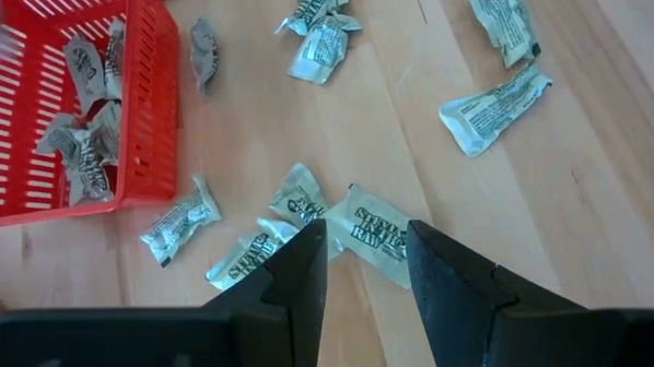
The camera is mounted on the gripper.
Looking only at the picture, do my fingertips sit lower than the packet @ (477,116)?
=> Yes.
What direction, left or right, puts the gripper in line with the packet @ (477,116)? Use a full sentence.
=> To grasp the packet @ (477,116), the jaws have to slide right.
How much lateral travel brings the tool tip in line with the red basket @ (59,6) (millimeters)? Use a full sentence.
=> The sideways correction needed to align the end effector with the red basket @ (59,6) is 187 millimeters to the left.
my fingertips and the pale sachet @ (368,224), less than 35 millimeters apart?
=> No.
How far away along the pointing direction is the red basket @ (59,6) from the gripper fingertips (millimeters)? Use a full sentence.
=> For the fingertips to be even with the red basket @ (59,6), the arm must advance 151 millimeters.
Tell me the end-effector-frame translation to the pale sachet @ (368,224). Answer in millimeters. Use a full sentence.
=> In the gripper's frame, the offset from the fingertips to the pale sachet @ (368,224) is 6 millimeters to the right, 30 millimeters down and 64 millimeters forward.
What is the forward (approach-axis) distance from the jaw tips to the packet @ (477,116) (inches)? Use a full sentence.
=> Depth-wise, along the approach, the packet @ (477,116) lies in front of the fingers by 3.3 inches.
